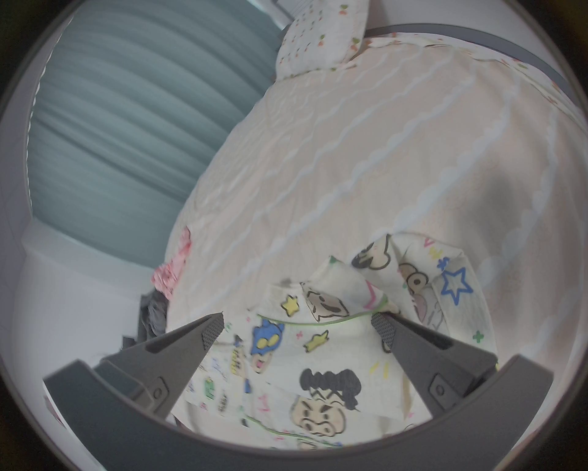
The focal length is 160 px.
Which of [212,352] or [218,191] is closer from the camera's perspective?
[212,352]

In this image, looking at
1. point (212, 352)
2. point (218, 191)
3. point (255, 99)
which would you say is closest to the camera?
point (212, 352)

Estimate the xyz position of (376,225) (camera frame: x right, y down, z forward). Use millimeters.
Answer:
(77, -10, 137)

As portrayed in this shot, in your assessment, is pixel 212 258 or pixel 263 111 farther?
pixel 263 111

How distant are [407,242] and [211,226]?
461 millimetres

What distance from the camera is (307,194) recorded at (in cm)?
21.0

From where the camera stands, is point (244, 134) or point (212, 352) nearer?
point (212, 352)

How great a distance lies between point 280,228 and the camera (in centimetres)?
22.5

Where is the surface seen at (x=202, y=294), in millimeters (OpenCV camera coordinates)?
(-222, 142, 341)

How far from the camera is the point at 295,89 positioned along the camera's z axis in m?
0.415

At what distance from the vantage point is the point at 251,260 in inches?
9.77

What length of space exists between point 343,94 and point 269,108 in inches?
16.02

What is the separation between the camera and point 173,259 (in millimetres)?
618

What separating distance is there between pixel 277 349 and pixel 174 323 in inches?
24.27

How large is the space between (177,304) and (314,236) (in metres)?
0.614

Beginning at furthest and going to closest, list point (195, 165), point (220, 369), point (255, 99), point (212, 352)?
point (195, 165)
point (255, 99)
point (212, 352)
point (220, 369)

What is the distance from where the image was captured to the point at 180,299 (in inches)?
18.73

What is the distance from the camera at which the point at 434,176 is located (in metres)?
0.109

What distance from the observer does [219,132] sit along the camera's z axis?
3.635 ft

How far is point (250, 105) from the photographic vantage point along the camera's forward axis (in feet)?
3.372

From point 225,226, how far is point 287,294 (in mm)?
264

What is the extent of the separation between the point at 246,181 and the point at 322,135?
0.211 meters

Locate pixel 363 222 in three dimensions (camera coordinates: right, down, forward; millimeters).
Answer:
(68, -13, 147)
